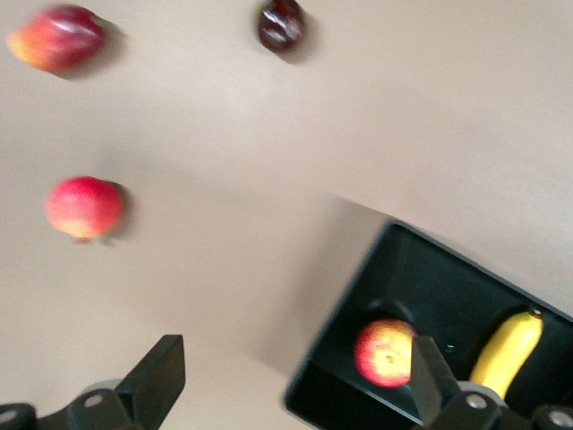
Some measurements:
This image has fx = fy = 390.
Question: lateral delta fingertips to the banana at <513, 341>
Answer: 9.0 inches to the right.

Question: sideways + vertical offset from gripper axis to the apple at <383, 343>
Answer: 3.1 inches to the right, 4.3 inches down.

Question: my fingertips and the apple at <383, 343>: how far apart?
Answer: 11.4 inches.

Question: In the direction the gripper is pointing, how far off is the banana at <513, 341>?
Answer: 10.3 inches.

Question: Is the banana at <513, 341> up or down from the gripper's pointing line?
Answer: Down.

